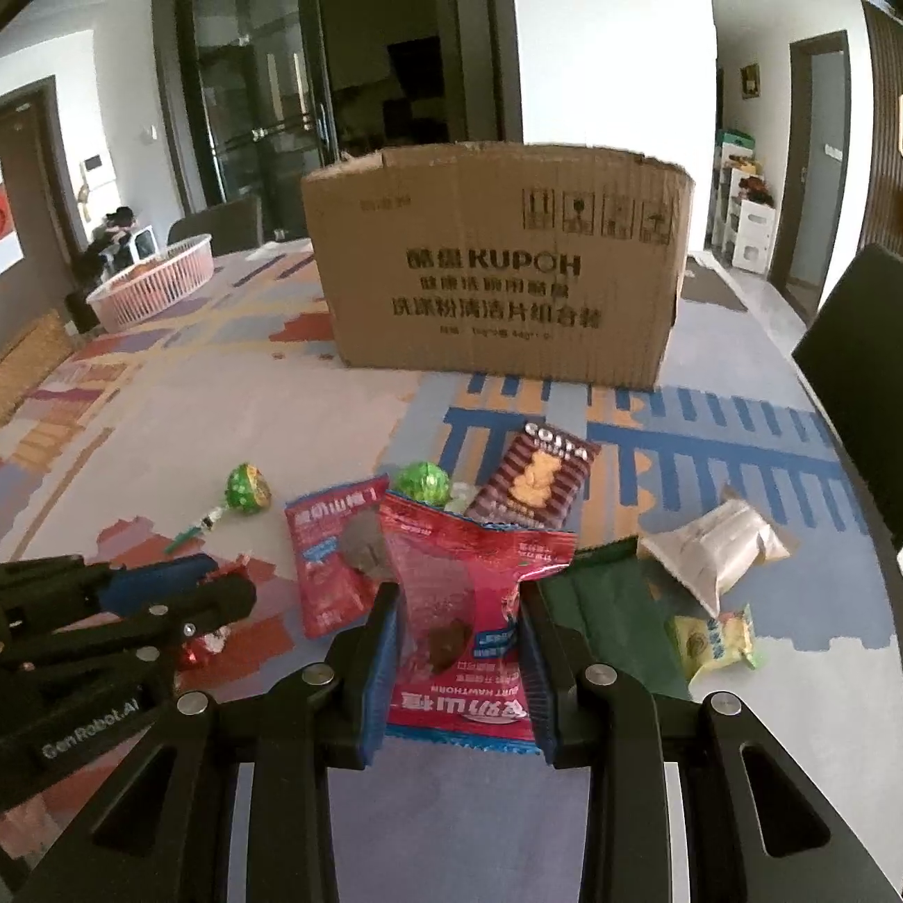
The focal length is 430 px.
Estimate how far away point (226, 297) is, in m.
0.491
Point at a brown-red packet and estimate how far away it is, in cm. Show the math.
Location: (542, 471)
Opposite edges: (500, 463), (574, 501)
Span in pixels = √((574 - 500)² + (501 - 463)²) = 83 px
Actual span ≈ 4.0 cm
Distance from the camera = focal length × actual span / span in pixels = 430 × 4.0 / 83 = 20.7 cm
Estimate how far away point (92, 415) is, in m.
0.323
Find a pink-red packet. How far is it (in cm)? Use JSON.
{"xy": [457, 569], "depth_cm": 10.8}
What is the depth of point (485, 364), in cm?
28.0
